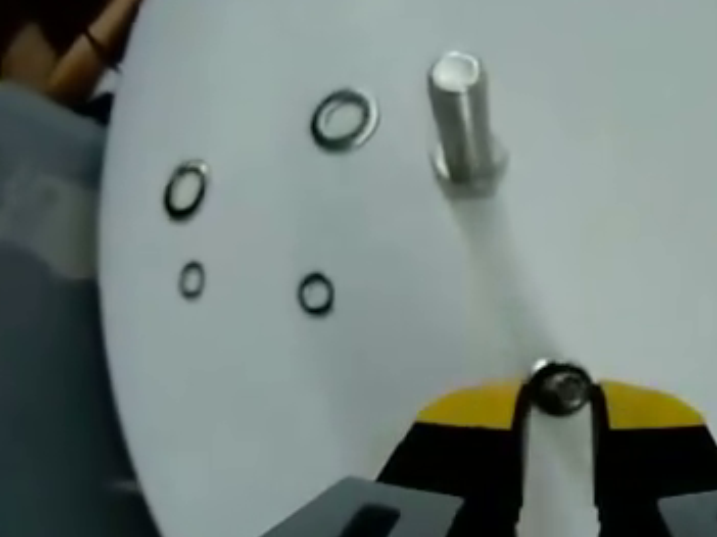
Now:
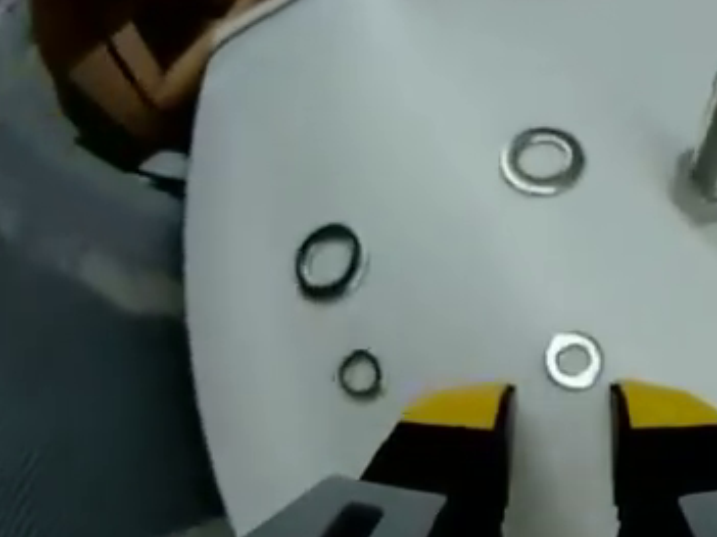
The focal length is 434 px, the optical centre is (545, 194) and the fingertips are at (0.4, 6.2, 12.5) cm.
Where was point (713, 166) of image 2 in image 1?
[446, 149]
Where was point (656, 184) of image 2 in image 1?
[427, 158]
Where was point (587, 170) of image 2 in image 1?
[375, 134]
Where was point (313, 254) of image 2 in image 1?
[177, 185]
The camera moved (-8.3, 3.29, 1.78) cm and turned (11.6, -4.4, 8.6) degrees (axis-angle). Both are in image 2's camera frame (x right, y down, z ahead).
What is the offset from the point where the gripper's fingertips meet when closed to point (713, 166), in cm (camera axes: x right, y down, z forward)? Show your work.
Same point in image 1: (446, 149)
Lens distortion: small
Corrected for the turn = (446, 149) rotated by (-11.6, 4.4, -8.6) degrees = (481, 250)
Parallax in x = 481 - 713 = -232 px
Pixels from centre = 481 - 545 = -64 px
Depth = (focal length * move right - pixels from centre * move ahead) / parallax = (434 * (-8.3) - (-64) * 1.78) / (-232) = (-3602.2 - (-113.92)) / (-232) = -3488.28 / (-232) = 15.0 cm
Right of the camera ~ 6.1 cm
Down from the camera ~ -1.0 cm
Offset = (right, down, depth) - fingertips = (6.1, -1.0, 15.0) - (0.4, 6.2, 12.5) = (5.7, -7.2, 2.5) cm
Between the fingers? no
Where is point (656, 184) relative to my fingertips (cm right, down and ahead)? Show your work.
Same point in image 1: (427, 158)
Lens distortion: small
Corrected for the turn = (427, 158) rotated by (-11.6, 4.4, -8.6) degrees = (464, 261)
Parallax in x = 464 - 656 = -192 px
Pixels from centre = 464 - 545 = -81 px
Depth = (focal length * move right - pixels from centre * move ahead) / parallax = (434 * (-8.3) - (-81) * 1.78) / (-192) = (-3602.2 - (-144.18)) / (-192) = -3458.02 / (-192) = 18.0 cm
Right of the camera = (x - centre x) * depth / focal length = (656 - 545) * 18.0 / 434 = 4.6 cm
Down from the camera = (y - centre y) * depth / focal length = (184 - 194) * 18.0 / 434 = -0.4 cm
Offset = (right, down, depth) - fingertips = (4.6, -0.4, 18.0) - (0.4, 6.2, 12.5) = (4.2, -6.6, 5.5) cm
Between the fingers? no
